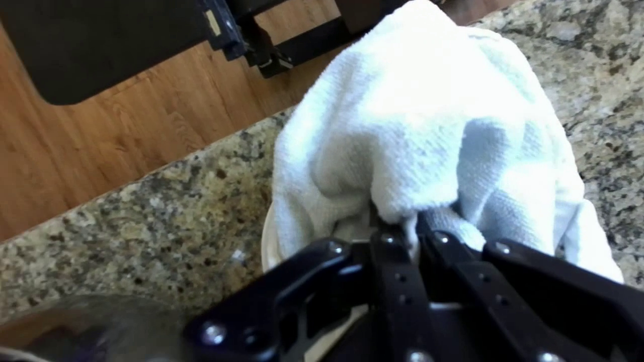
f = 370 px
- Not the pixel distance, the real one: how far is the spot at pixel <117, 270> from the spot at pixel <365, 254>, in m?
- around 0.264 m
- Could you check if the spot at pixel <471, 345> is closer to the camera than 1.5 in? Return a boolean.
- false
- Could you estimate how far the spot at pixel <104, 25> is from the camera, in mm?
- around 313 mm
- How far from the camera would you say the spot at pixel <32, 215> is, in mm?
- around 1357 mm
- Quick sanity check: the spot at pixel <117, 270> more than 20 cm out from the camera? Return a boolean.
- true
